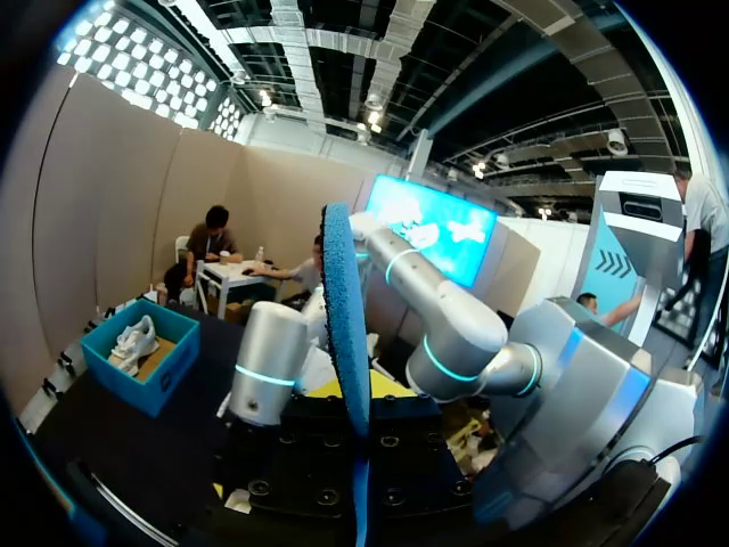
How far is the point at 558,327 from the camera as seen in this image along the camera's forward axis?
0.39 metres

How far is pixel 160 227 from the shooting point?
1.72 metres

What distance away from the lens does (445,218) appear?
5.792ft

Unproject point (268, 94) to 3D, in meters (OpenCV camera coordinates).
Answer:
(-2.552, -4.998, 4.712)

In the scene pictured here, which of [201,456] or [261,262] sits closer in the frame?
[201,456]

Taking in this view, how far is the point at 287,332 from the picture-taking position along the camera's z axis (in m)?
0.34

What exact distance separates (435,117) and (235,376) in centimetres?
600.5

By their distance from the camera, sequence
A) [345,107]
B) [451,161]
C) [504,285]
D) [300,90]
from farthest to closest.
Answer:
[451,161] > [345,107] > [300,90] > [504,285]

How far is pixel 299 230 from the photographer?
7.415ft

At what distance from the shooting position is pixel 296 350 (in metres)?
0.34

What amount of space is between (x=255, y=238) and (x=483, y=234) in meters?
2.15

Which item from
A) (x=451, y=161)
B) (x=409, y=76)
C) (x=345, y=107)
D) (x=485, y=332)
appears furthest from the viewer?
(x=451, y=161)

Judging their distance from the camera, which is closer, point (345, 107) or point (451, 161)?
point (345, 107)

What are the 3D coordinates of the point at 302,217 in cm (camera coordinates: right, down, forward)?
(-58.5, -60.1, 223.7)

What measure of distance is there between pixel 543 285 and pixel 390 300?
1957mm

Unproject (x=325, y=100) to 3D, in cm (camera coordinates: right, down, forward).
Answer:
(-93.4, -443.4, 475.3)

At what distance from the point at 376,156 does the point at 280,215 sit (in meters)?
5.32

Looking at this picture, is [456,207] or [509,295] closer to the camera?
[456,207]

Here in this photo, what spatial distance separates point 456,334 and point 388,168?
7.09 metres

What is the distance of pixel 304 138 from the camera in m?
6.11

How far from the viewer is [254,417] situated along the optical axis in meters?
0.28

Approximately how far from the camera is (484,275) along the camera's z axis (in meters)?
2.25

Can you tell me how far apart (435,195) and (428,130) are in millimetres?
4578
